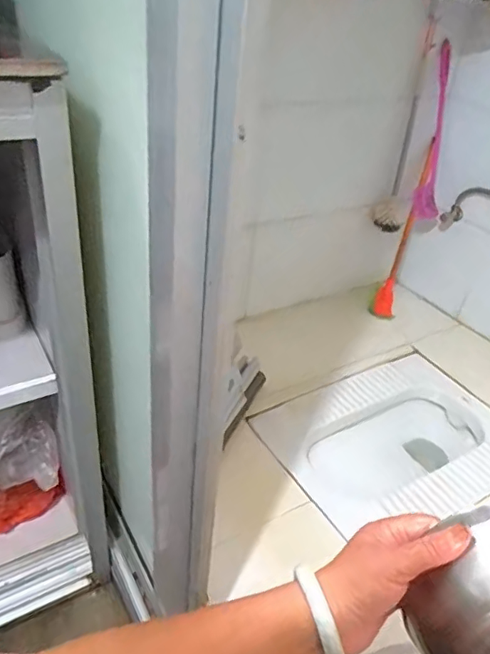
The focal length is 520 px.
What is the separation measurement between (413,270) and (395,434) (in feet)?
1.637

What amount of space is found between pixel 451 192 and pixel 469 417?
0.612 metres

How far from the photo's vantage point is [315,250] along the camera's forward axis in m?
1.476

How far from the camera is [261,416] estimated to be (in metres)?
1.210

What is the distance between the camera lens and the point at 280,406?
4.074ft

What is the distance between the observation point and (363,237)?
1.504m

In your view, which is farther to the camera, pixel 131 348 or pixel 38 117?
pixel 131 348

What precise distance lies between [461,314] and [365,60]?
0.774 metres

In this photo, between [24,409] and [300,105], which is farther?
[300,105]

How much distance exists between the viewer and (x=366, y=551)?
0.391m

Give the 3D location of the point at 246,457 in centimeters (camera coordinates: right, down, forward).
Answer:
(0.4, 28.2, 113.4)

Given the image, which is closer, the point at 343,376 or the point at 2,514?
the point at 2,514

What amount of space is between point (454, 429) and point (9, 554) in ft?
3.461

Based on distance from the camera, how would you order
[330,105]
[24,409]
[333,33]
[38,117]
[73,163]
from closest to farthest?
[38,117] < [73,163] < [24,409] < [333,33] < [330,105]

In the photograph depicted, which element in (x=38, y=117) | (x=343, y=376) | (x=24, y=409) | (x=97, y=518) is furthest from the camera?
(x=343, y=376)

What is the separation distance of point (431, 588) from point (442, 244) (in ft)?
4.249

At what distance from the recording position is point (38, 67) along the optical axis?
1.313 feet

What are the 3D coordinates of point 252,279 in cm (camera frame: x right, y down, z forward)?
(2.1, -13.1, 144.7)

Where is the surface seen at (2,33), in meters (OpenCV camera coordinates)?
(-0.285, -0.344, 0.617)

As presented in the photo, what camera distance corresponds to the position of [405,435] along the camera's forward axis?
1406 millimetres

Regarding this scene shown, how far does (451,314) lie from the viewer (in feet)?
5.157

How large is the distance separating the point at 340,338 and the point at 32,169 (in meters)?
1.209

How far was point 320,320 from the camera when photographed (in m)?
1.562
